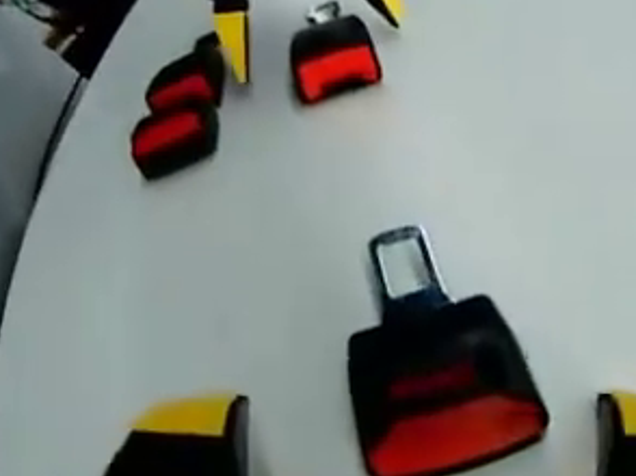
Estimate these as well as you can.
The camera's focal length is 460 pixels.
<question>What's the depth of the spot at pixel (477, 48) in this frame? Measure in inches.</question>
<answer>Approx. 10.3in</answer>
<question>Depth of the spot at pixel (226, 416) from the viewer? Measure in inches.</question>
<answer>Approx. 4.1in</answer>
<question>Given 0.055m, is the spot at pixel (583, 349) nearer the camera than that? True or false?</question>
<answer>False</answer>
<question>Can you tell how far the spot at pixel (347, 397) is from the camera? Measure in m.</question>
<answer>Approx. 0.148m</answer>
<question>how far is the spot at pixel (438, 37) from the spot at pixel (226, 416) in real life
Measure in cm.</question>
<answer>Approx. 27.3cm</answer>
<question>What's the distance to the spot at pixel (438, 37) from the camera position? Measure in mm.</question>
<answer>Approx. 282mm</answer>
